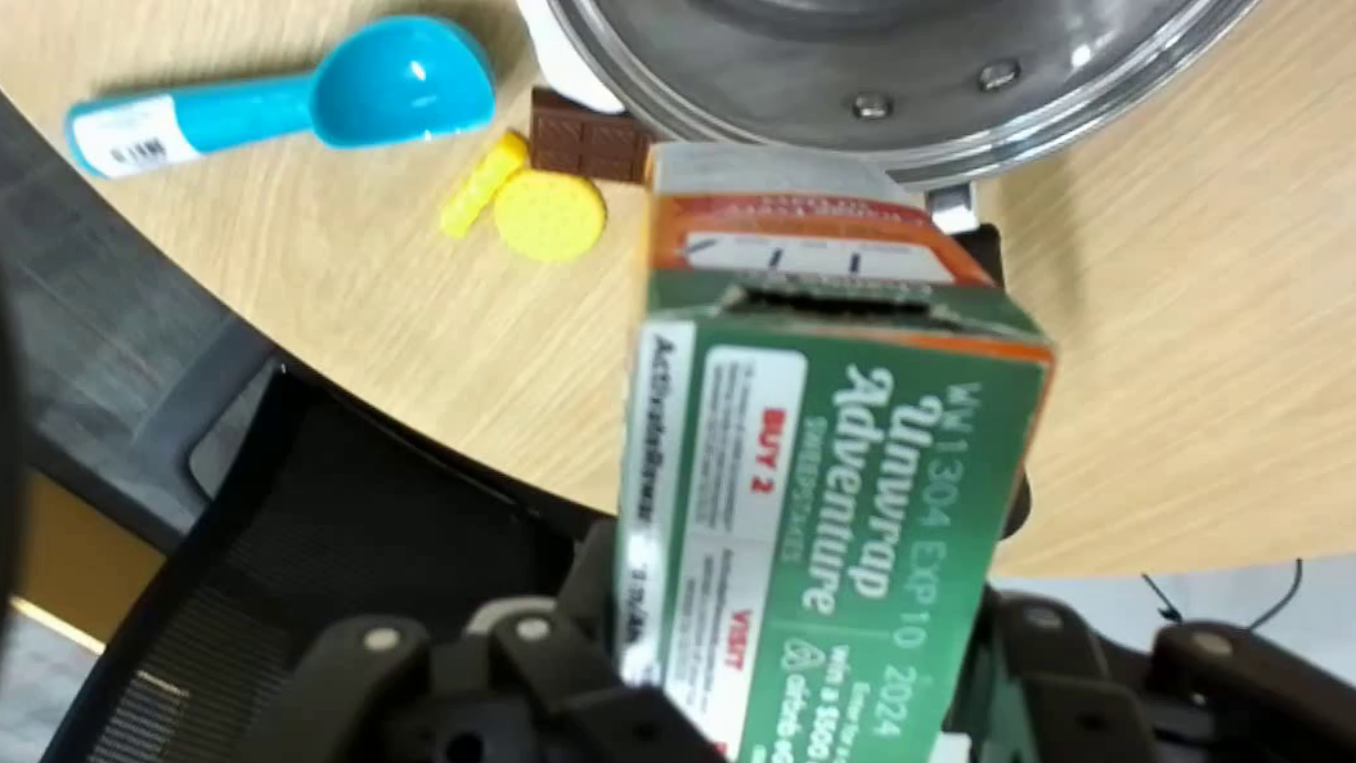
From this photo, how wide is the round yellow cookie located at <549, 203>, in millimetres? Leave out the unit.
47

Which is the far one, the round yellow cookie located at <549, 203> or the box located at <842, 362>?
round yellow cookie

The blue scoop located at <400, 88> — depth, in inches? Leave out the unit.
13.7

